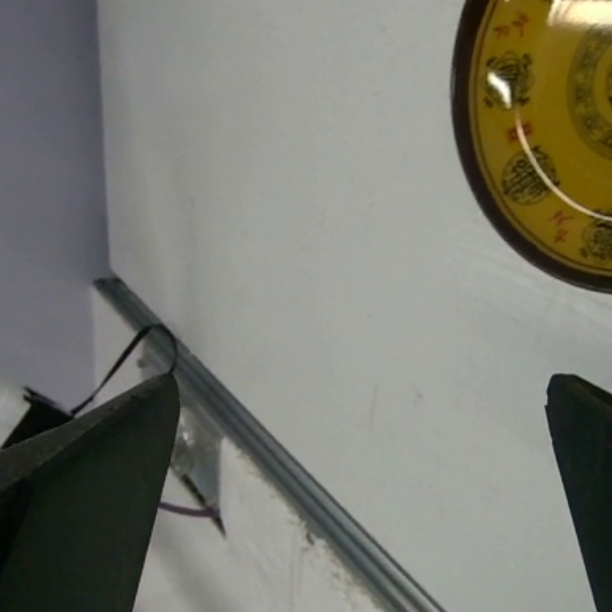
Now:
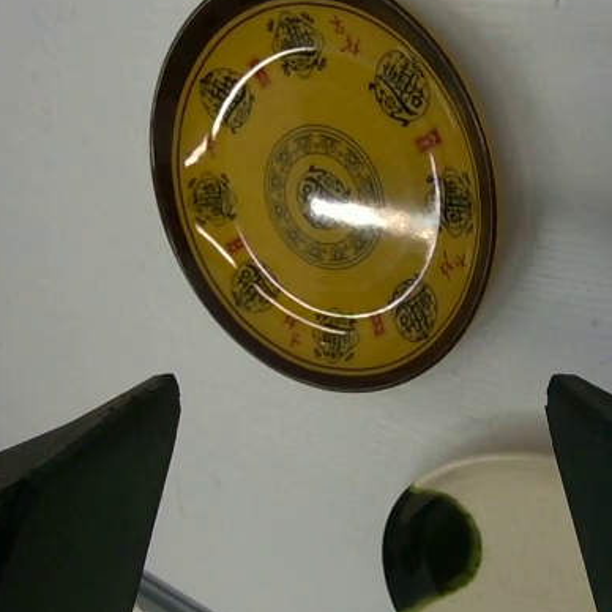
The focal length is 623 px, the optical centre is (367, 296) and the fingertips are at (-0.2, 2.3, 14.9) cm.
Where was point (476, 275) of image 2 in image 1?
out of view
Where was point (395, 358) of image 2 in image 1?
out of view
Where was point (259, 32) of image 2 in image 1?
out of view
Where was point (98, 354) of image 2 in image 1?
[334, 247]
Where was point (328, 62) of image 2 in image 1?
out of view
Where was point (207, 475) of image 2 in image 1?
[409, 387]
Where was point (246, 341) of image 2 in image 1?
[506, 230]
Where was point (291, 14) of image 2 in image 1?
out of view
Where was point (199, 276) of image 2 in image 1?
[472, 158]
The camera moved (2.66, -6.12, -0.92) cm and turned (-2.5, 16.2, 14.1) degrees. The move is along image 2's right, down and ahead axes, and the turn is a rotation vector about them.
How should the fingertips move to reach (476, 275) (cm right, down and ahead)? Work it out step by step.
Match in image 1: out of view, so can't triangulate
Depth ≈ 20.1 cm
Right of the camera = (x - centre x) · depth / focal length = (476 - 367) · 20.1 / 623 = 3.5 cm
Down from the camera = (y - centre y) · depth / focal length = (275 - 296) · 20.1 / 623 = -0.7 cm
Offset = (right, down, depth) - fingertips = (3.5, -0.7, 20.1) - (-0.2, 2.3, 14.9) = (3.7, -3.0, 5.2) cm
Between the fingers? no
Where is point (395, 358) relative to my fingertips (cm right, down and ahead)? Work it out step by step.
Match in image 1: out of view, so can't triangulate
Depth ≈ 23.3 cm
Right of the camera = (x - centre x) · depth / focal length = (395 - 367) · 23.3 / 623 = 1.0 cm
Down from the camera = (y - centre y) · depth / focal length = (358 - 296) · 23.3 / 623 = 2.3 cm
Offset = (right, down, depth) - fingertips = (1.0, 2.3, 23.3) - (-0.2, 2.3, 14.9) = (1.2, 0.0, 8.4) cm
Between the fingers? no
